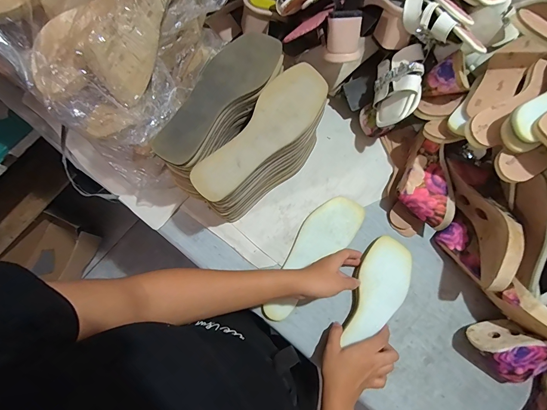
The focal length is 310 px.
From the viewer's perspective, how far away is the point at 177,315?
350 mm

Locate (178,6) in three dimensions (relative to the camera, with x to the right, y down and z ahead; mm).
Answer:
(-124, -259, 408)

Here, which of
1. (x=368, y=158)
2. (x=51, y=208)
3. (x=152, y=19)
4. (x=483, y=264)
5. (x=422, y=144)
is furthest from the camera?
(x=51, y=208)

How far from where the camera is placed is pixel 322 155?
0.610 m

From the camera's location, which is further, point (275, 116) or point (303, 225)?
point (303, 225)

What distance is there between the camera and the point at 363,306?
1.664ft

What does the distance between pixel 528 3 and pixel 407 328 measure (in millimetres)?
587

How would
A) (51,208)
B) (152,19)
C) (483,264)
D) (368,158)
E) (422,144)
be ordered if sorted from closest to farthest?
1. (152,19)
2. (483,264)
3. (422,144)
4. (368,158)
5. (51,208)

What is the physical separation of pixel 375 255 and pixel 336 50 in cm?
33.6

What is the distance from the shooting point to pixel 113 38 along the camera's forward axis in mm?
382

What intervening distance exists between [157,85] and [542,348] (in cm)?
67.1

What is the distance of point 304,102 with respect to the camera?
1.439ft

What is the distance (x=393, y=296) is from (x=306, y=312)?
146mm

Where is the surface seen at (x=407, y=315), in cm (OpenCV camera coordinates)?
(23.0, 18.9, 53.0)

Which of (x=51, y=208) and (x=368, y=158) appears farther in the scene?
(x=51, y=208)

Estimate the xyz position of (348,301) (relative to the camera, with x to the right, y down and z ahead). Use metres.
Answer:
(0.130, 0.167, 0.533)

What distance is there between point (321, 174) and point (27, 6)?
0.496 meters

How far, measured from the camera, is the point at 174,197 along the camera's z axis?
578mm

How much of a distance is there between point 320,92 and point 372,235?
27.3 centimetres

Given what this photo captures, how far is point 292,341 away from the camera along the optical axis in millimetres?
508

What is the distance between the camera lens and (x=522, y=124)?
15.21 inches

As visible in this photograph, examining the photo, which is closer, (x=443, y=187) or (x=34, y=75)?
(x=34, y=75)

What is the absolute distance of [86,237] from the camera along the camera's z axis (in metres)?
1.261
